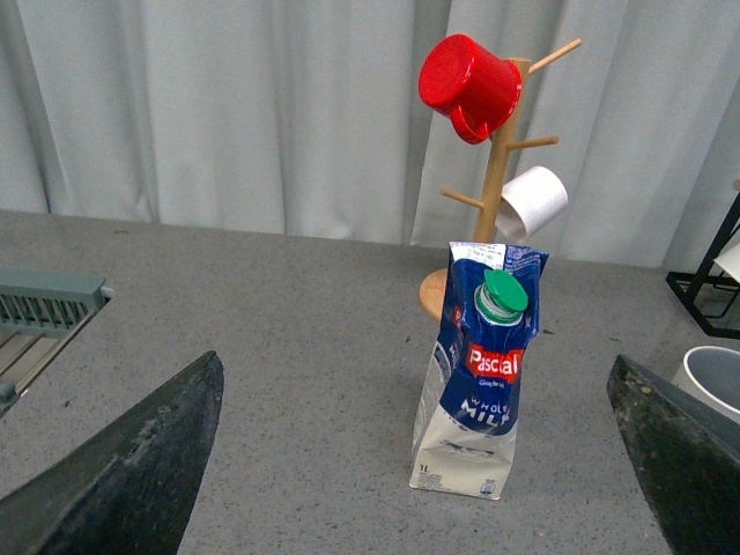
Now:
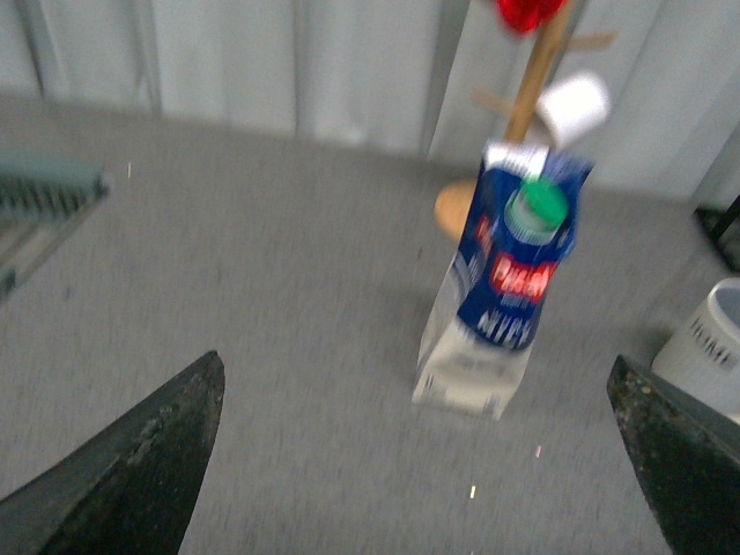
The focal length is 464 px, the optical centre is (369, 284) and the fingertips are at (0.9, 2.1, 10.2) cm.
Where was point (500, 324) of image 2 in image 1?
[481, 408]
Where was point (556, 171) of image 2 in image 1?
[516, 263]
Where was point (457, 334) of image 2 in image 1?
[443, 418]
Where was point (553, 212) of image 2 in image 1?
[515, 301]
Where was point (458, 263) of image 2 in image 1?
[438, 350]
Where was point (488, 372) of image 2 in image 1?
[479, 455]
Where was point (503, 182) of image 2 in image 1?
[468, 276]
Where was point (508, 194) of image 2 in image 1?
[474, 287]
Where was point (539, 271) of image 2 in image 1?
[510, 355]
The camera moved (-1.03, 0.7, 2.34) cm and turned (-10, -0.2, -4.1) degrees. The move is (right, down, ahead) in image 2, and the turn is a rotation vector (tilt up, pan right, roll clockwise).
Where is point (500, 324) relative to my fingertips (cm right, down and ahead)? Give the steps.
In image 1: (481, 408)
Lens distortion: small
With the camera's turn undone = (481, 408) rotated by (10, 0.2, 4.1) degrees = (473, 332)
Disparity in x = 473 - 500 = -27 px
Pixels from centre = 473 - 369 = 104 px
Depth = (focal length * move right - pixels from centre * move ahead) / disparity = (464 * (-1.03) - 104 * 2.34) / (-27) = (-477.92 - 243.36) / (-27) = -721.28 / (-27) = 26.7 cm
Right of the camera = (x - centre x) * depth / focal length = (500 - 369) * 26.7 / 464 = 7.5 cm
Down from the camera = (y - centre y) * depth / focal length = (324 - 284) * 26.7 / 464 = 2.3 cm
From the fingertips = (right, down, depth) - fingertips = (7.5, 2.3, 26.7) - (0.9, 2.1, 10.2) = (6.6, 0.2, 16.5) cm
Would closing now pinch that exact spot? no
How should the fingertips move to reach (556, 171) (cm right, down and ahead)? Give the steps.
In image 1: (516, 263)
Lens distortion: small
With the camera's turn undone = (516, 263) rotated by (10, 0.2, 4.1) degrees = (525, 191)
Disparity in x = 525 - 556 = -31 px
Pixels from centre = 525 - 369 = 156 px
Depth = (focal length * move right - pixels from centre * move ahead) / disparity = (464 * (-1.03) - 156 * 2.34) / (-31) = (-477.92 - 365.04) / (-31) = -842.96 / (-31) = 27.2 cm
Right of the camera: about 11.1 cm
Down from the camera: about -6.7 cm
From the fingertips = (right, down, depth) - fingertips = (11.1, -6.7, 27.2) - (0.9, 2.1, 10.2) = (10.2, -8.8, 17.0) cm
Would closing now pinch that exact spot? no
